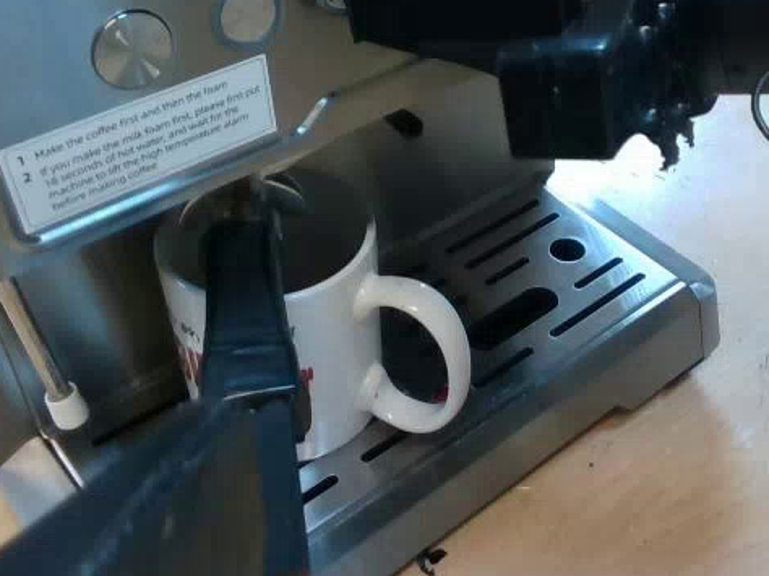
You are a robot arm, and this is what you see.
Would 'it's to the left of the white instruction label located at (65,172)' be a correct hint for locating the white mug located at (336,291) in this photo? no
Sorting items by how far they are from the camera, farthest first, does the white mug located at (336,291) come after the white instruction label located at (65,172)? no
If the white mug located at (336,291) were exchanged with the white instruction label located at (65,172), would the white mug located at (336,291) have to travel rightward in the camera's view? no
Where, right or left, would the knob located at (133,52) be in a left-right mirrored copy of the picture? right
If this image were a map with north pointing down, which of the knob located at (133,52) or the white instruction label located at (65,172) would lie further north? the white instruction label
